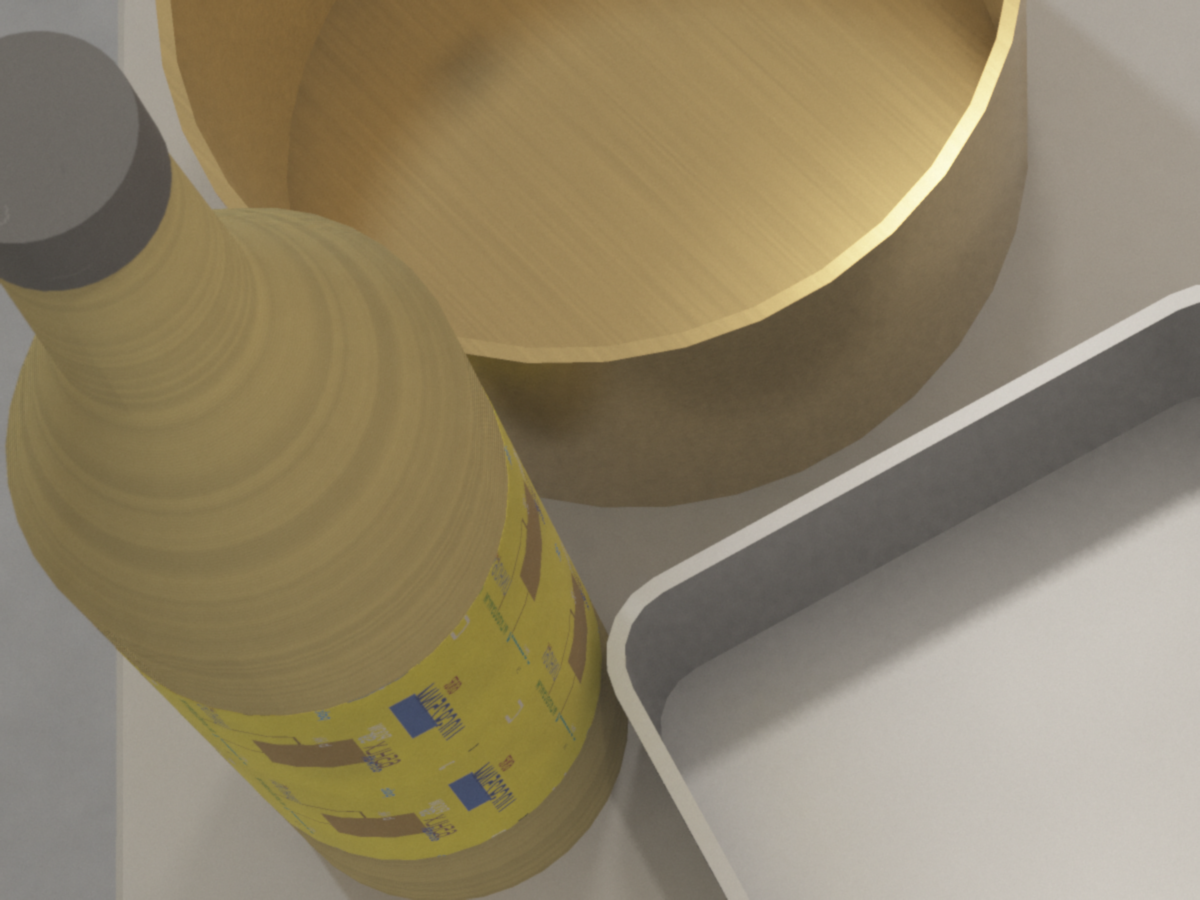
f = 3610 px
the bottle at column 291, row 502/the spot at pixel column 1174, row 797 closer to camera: The bottle at column 291, row 502.
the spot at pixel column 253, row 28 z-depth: 0.763 metres.
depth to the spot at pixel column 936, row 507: 0.728 metres.
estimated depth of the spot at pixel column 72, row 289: 0.480 metres.
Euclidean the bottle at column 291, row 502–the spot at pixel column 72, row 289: 0.072 metres.
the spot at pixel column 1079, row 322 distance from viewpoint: 0.758 metres.
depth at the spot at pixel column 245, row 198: 0.724 metres.
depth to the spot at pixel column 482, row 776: 0.663 metres.
